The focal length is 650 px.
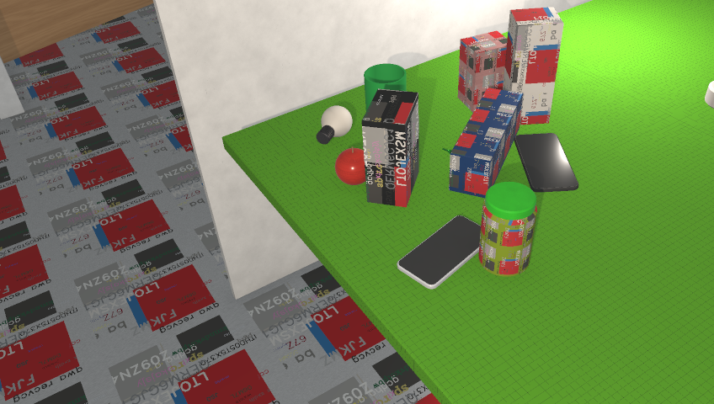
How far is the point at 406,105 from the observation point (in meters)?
0.971

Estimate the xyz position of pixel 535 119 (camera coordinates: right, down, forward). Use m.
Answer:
(0.325, -0.151, 1.181)

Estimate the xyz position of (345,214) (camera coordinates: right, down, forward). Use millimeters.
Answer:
(-18, 19, 1027)

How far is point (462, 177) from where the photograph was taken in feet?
3.373

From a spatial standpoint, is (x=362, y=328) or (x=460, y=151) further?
(x=362, y=328)

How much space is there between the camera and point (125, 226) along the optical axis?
2.007 meters

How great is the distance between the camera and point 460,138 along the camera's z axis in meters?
1.038

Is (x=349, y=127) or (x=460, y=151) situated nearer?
(x=460, y=151)

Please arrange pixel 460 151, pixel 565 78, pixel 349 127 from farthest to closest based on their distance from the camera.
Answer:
pixel 565 78 → pixel 349 127 → pixel 460 151

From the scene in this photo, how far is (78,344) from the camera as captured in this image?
1660 millimetres

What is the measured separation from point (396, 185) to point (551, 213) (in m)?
0.241

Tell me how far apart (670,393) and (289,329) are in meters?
1.058

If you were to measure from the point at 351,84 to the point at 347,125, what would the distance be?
1.410 ft

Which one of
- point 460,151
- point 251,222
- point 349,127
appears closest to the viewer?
point 460,151

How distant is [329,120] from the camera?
45.51 inches

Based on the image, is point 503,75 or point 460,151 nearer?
point 460,151

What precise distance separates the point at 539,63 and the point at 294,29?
1.817ft

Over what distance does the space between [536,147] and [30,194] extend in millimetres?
1749

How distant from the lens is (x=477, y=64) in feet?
3.824

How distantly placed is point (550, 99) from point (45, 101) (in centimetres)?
220.9

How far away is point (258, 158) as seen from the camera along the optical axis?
3.802 ft

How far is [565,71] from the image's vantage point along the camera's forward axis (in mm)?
1331

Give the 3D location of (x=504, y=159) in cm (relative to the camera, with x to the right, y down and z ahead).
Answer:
(25.2, -7.2, 110.5)
